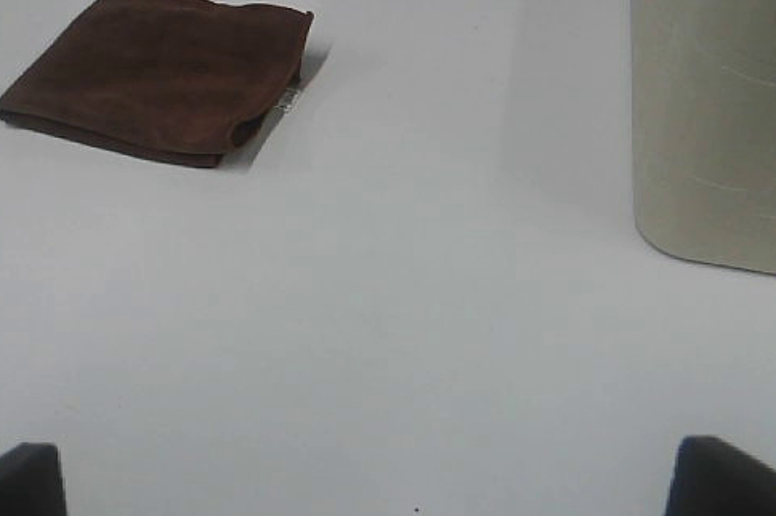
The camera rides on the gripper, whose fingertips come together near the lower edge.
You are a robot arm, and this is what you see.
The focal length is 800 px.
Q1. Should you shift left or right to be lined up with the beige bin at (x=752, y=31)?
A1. right

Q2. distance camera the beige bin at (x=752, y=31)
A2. approximately 14.1 inches

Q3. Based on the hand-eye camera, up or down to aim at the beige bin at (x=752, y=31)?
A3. up

